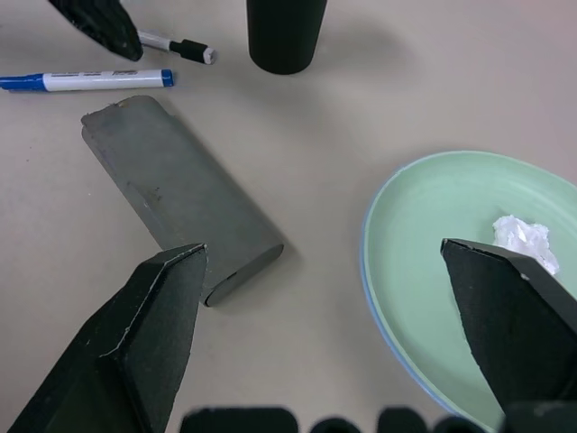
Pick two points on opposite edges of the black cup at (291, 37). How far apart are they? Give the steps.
True size ~ 5.7 cm
Edge pixels: (249, 37), (317, 37)
Size in the image = 317 - 249 = 68 px
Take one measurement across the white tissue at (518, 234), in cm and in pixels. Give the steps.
True size ~ 4.0 cm
Edge pixels: (495, 223), (551, 251)
Size in the image = sqrt((551 - 495)**2 + (251 - 223)**2) = 63 px
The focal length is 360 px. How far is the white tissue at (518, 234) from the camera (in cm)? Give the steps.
Distance = focal length * true size / size in the image = 360 * 4.0 / 63 = 22.9 cm
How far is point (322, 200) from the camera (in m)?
0.259
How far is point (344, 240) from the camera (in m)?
0.246
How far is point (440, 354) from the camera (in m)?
0.205
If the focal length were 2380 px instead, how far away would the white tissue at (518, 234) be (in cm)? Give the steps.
Distance = focal length * true size / size in the image = 2380 * 4.0 / 63 = 151.1 cm
